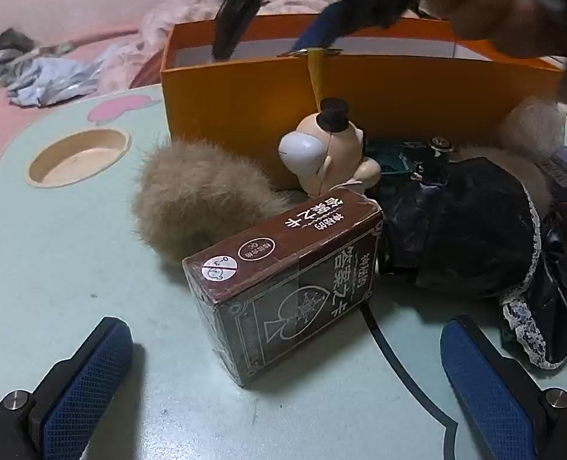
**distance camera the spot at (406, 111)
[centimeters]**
15.7

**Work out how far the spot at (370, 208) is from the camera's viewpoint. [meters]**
0.101

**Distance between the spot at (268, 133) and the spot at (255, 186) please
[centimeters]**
3.2

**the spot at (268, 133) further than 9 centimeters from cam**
Yes

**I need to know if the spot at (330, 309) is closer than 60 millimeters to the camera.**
No

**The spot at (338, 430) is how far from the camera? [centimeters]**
9.1

